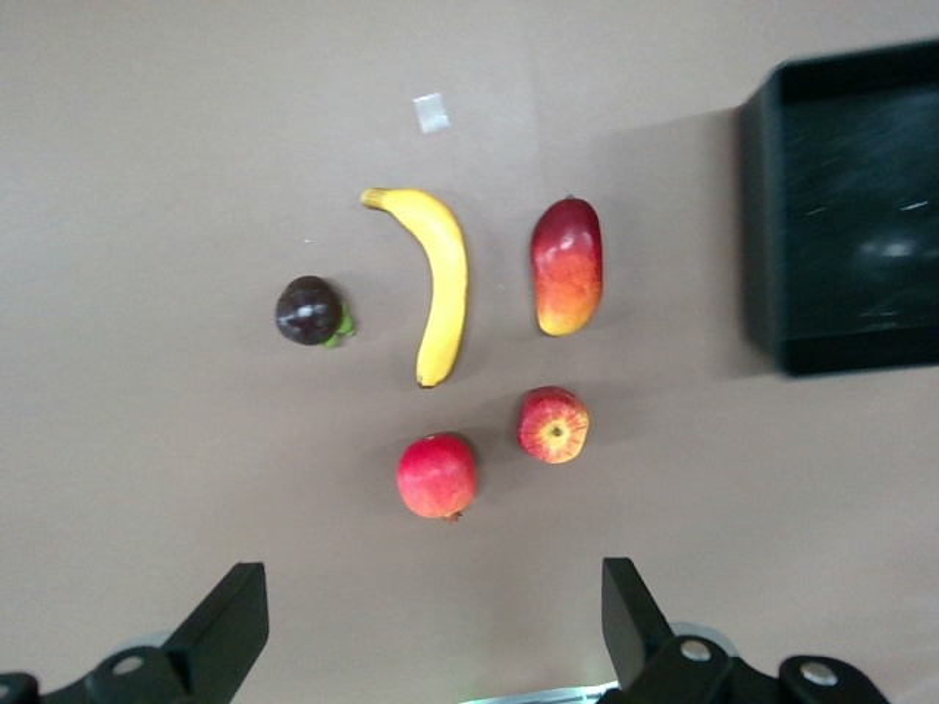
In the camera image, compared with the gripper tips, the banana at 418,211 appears higher.
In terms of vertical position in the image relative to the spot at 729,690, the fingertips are further up.
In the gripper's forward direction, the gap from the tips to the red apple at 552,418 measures 34.2 centimeters.
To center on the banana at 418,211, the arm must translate left.
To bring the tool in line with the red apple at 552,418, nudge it right.
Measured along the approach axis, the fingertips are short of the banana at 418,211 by 34.4 centimeters.
